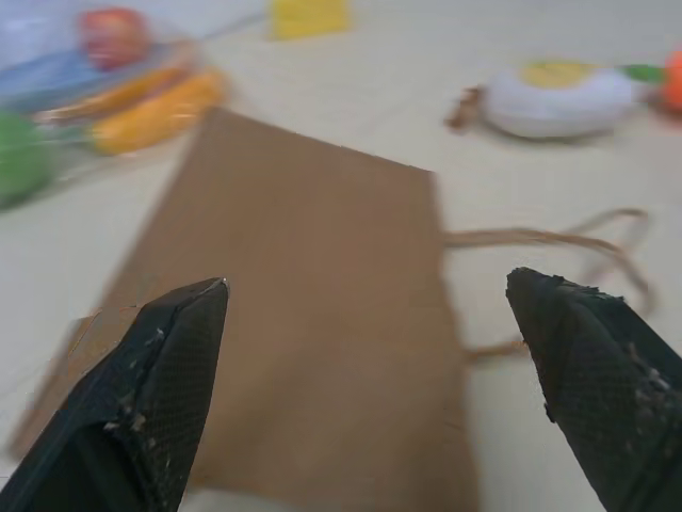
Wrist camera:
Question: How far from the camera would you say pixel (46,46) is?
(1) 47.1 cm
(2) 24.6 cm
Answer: (1) 47.1 cm

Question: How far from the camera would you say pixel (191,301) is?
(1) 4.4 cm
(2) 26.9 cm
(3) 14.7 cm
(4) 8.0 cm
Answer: (4) 8.0 cm

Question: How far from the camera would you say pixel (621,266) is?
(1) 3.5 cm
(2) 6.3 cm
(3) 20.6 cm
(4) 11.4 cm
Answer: (3) 20.6 cm

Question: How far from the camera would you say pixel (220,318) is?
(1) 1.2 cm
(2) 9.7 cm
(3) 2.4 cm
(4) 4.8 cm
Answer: (2) 9.7 cm

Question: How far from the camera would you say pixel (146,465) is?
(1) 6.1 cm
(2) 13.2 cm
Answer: (1) 6.1 cm

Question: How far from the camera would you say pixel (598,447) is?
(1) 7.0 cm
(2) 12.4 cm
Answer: (1) 7.0 cm

